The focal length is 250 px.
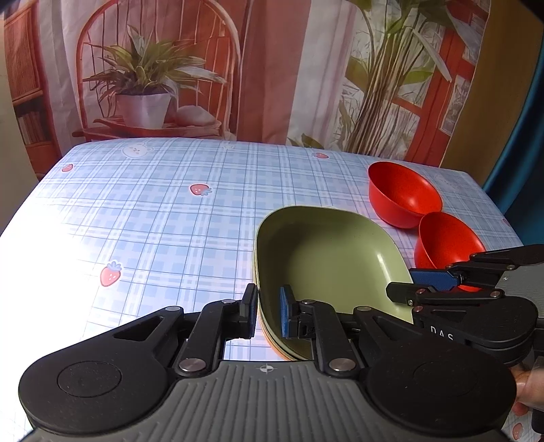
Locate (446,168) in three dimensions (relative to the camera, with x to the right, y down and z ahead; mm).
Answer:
(464, -156, 523)

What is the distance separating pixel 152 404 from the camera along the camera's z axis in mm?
42

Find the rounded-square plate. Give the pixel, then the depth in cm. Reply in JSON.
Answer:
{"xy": [326, 258], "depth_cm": 22.7}

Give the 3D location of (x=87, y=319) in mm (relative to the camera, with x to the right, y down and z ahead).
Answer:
(-170, 86, 187)

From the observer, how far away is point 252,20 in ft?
1.147

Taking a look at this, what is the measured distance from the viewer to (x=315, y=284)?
0.209 metres

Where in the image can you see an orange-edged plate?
(274, 349)

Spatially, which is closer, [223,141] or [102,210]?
[102,210]

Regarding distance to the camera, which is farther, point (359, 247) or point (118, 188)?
point (118, 188)

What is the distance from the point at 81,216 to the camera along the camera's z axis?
0.272 metres

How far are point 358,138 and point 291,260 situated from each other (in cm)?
42.9

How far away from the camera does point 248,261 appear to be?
0.846 ft

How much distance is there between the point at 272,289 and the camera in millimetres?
185

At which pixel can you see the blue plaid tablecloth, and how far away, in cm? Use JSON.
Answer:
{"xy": [163, 221], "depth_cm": 28.2}

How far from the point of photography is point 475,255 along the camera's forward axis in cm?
16.6

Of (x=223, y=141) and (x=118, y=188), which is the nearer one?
(x=118, y=188)

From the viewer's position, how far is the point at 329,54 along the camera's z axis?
394 millimetres

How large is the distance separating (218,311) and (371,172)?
1.006ft

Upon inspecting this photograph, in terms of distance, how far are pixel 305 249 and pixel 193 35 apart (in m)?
0.449

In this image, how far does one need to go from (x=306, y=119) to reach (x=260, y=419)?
0.546m
